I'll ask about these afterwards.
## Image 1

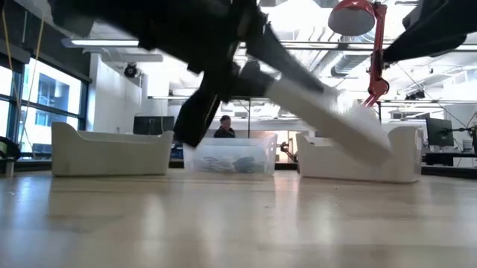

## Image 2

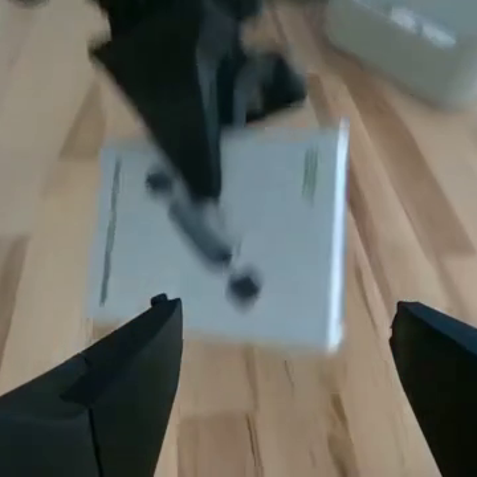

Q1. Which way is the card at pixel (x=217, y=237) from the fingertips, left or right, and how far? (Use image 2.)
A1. left by 2.3 centimetres

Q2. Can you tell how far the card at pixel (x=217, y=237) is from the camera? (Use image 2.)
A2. 16.9 centimetres

